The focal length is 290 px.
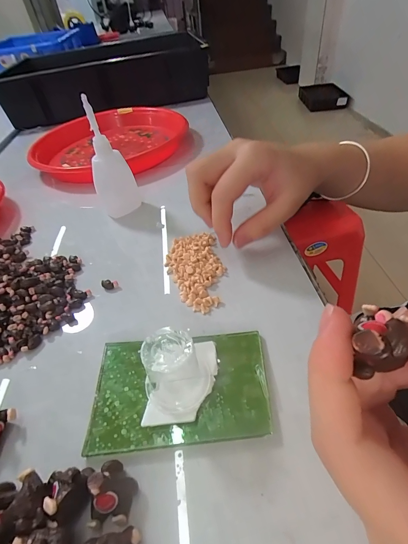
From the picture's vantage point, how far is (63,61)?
75.2cm

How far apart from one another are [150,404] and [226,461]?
5.0 cm

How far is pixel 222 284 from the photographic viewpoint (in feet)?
0.787

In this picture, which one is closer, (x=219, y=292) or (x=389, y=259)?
(x=219, y=292)

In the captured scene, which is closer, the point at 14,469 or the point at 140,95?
the point at 14,469

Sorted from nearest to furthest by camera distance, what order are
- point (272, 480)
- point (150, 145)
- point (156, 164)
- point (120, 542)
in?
point (120, 542) → point (272, 480) → point (156, 164) → point (150, 145)

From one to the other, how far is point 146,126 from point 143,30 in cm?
177.9

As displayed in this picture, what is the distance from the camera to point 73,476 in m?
0.136

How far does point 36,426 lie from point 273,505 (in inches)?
5.41

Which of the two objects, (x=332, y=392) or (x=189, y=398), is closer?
(x=332, y=392)

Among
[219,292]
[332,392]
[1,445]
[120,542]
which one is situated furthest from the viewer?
[219,292]

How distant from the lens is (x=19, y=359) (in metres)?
0.207

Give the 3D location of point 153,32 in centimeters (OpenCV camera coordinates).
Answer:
(-31.9, -151.5, 186.2)

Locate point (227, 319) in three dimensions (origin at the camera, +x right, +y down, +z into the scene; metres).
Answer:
(0.017, 0.035, 0.217)

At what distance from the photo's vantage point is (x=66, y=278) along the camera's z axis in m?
0.258

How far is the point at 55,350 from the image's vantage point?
211mm

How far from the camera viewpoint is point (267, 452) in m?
0.152

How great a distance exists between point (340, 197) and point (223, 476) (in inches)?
10.89

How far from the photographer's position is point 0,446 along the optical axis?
0.542 feet

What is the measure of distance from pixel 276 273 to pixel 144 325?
0.113 m

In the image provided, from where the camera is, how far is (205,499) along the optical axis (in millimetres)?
140

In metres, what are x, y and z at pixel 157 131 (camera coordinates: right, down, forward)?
(-0.080, -0.244, 0.511)

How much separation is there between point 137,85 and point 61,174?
1.249 feet
